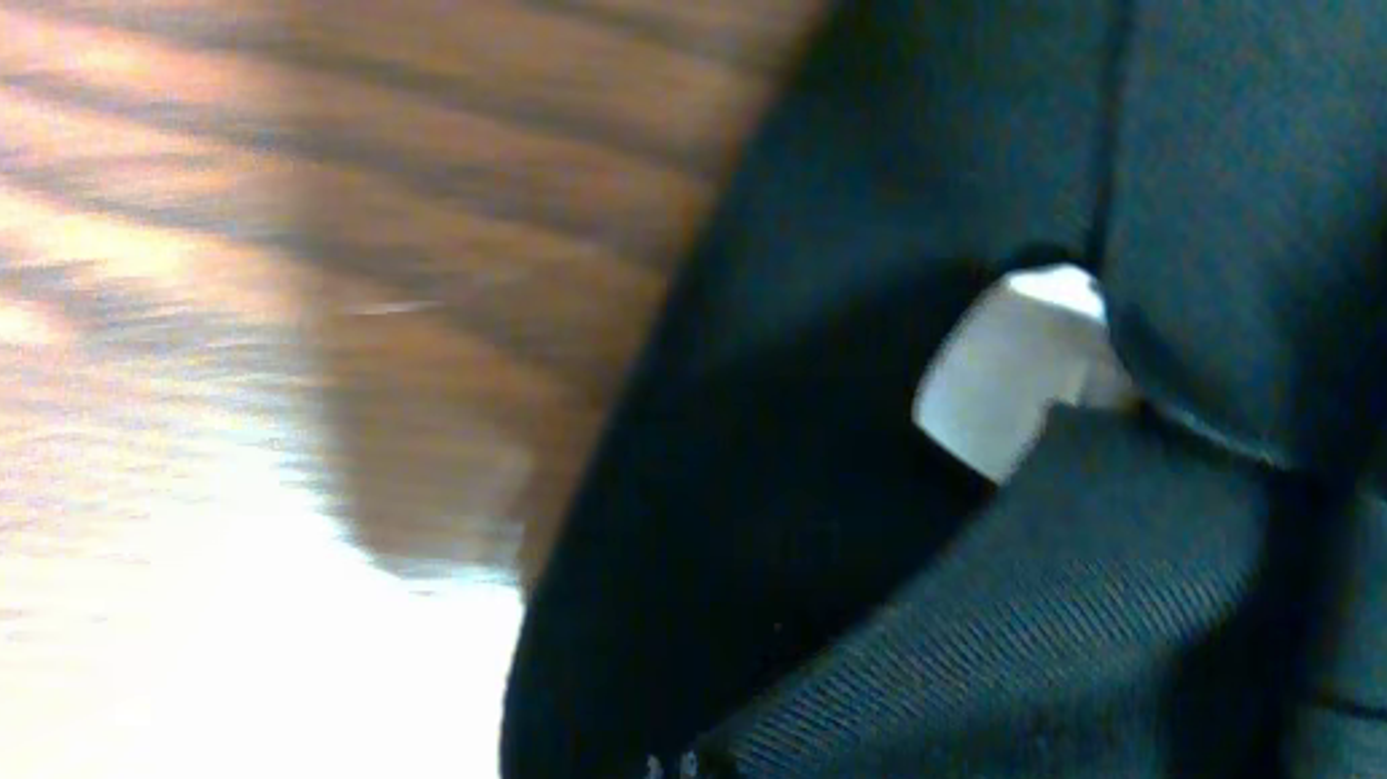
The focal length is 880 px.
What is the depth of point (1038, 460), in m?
0.123
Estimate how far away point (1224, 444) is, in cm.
12.7
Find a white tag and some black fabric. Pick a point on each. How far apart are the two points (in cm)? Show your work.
White tag: pixel (1028, 358), depth ≈ 11.9 cm
Black fabric: pixel (1092, 713), depth ≈ 12.9 cm
Offset across the image ≈ 5.3 cm
Depth offset = 12.9 - 11.9 = 1.0 cm
Straight-line distance = sqrt(offset across the image^2 + depth offset^2) = sqrt(5.3^2 + 1.0^2) = 5.4 cm
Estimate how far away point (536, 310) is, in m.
0.111
